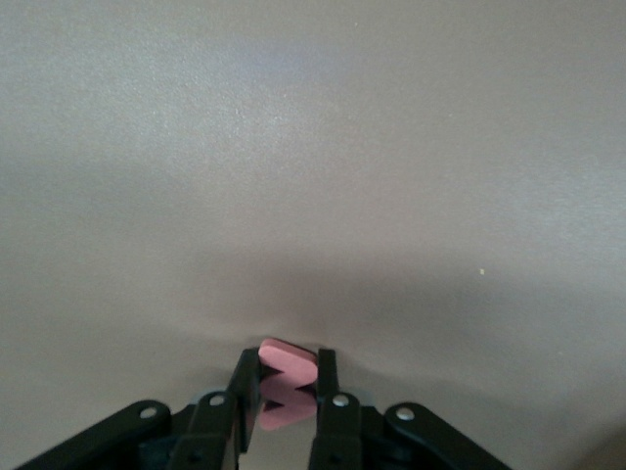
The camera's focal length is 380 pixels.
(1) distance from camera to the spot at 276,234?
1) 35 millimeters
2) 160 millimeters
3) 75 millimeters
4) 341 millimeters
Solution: 2
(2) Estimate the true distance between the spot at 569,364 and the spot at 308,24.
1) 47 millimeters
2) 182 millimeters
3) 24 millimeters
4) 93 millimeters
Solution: 2
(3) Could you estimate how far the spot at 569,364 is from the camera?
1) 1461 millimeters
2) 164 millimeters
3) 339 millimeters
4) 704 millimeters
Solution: 2
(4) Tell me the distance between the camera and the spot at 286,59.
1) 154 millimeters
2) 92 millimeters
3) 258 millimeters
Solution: 1
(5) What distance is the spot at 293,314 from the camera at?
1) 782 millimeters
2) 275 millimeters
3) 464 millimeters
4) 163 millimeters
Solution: 4
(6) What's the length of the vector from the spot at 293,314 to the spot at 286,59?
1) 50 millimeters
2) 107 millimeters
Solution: 2
